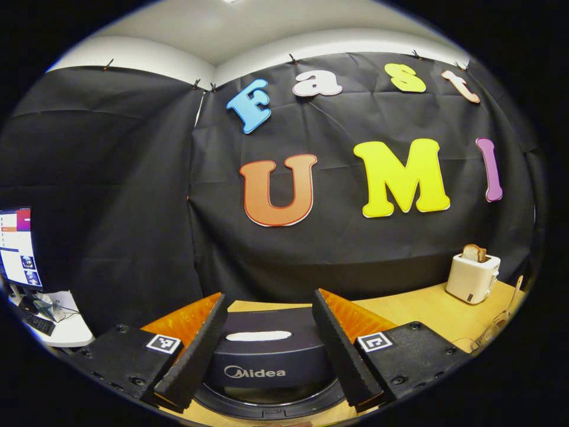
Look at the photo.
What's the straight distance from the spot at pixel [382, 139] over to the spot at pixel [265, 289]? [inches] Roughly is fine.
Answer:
29 in
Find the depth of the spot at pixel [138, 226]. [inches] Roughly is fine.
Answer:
22 in
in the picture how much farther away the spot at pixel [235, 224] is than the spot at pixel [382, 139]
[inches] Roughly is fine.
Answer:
6 in
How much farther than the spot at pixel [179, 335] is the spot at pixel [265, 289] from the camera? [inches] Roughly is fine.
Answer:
23 in
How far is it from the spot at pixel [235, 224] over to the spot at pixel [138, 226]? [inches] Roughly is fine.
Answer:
15 in
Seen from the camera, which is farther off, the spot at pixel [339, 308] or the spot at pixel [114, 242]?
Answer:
the spot at pixel [114, 242]
